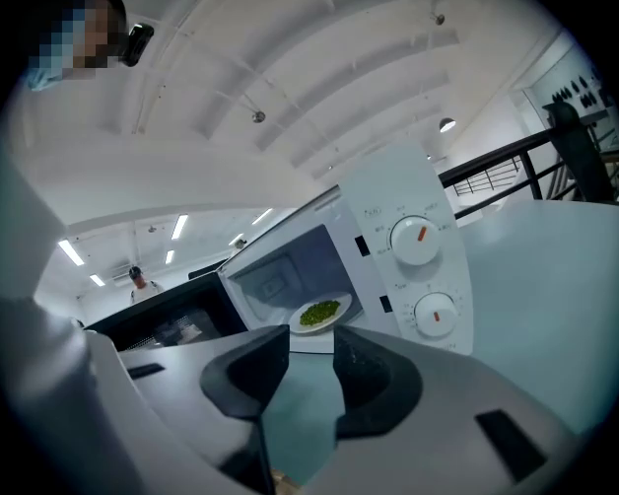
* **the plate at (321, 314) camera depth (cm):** 29.7
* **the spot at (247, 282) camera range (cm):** 37.7
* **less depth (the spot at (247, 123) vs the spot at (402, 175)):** spot at (402, 175)
